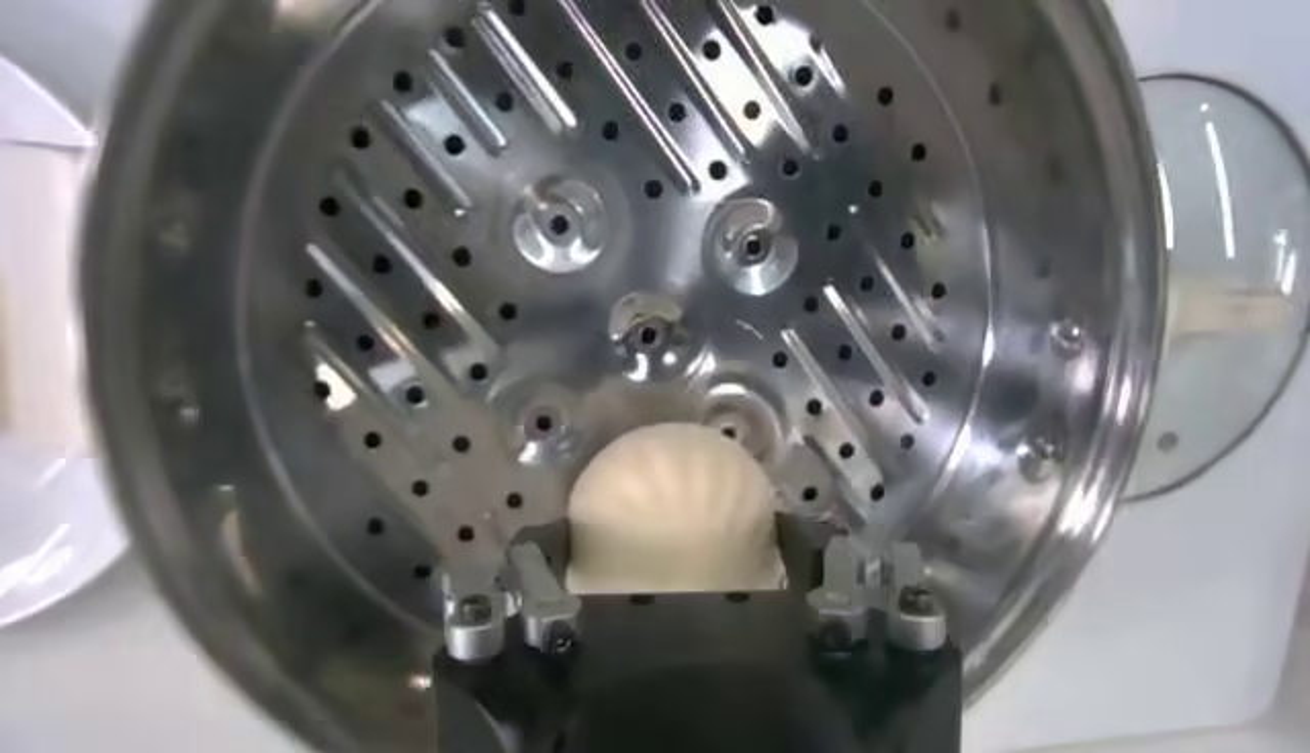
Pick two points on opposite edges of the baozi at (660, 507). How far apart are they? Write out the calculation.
True size ≈ 7.0 cm
Edges: (567, 510), (774, 504)
Size in the image = √((774 - 567)² + (510 - 504)²) = 207 px
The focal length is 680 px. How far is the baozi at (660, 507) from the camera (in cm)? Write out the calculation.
Distance = focal length · true size / size in the image = 680 · 7.0 / 207 = 23.0 cm
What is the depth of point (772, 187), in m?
0.252
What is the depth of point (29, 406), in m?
0.183
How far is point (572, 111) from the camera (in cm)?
23.3
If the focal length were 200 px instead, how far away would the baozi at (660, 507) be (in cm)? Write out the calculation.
Distance = focal length · true size / size in the image = 200 · 7.0 / 207 = 6.8 cm
